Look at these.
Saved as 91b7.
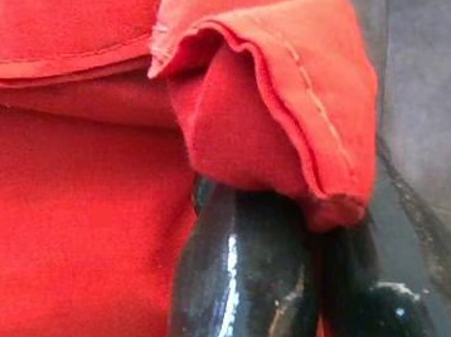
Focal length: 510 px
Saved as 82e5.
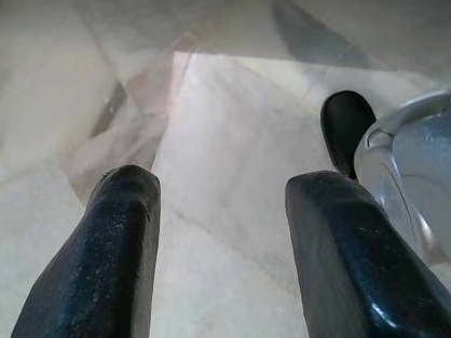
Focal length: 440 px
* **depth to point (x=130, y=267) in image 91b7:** 10cm
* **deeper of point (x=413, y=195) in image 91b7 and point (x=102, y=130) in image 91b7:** point (x=102, y=130) in image 91b7
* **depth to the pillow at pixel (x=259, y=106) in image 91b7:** 6cm
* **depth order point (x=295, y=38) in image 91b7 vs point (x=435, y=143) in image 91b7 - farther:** point (x=435, y=143) in image 91b7
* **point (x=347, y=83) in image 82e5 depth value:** 62cm
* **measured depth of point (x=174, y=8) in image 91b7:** 7cm
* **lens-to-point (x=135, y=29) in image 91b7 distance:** 9cm
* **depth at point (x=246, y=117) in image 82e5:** 65cm
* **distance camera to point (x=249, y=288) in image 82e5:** 66cm
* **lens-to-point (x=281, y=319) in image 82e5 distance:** 66cm
